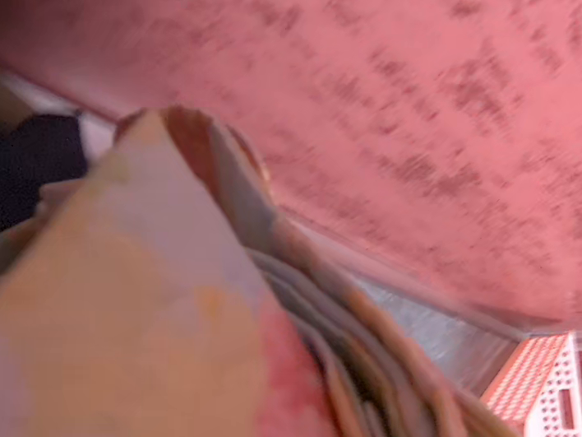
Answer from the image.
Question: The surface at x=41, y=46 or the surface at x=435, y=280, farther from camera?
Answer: surface at x=435, y=280

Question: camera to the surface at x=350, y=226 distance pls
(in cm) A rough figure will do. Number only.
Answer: 44

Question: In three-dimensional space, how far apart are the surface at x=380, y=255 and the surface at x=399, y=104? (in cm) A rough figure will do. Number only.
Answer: 25

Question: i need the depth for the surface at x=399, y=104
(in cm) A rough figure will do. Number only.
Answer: 26

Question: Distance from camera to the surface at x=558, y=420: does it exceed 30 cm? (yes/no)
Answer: yes

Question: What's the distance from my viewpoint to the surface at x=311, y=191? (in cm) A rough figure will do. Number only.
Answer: 38

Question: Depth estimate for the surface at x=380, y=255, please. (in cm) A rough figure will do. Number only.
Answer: 50

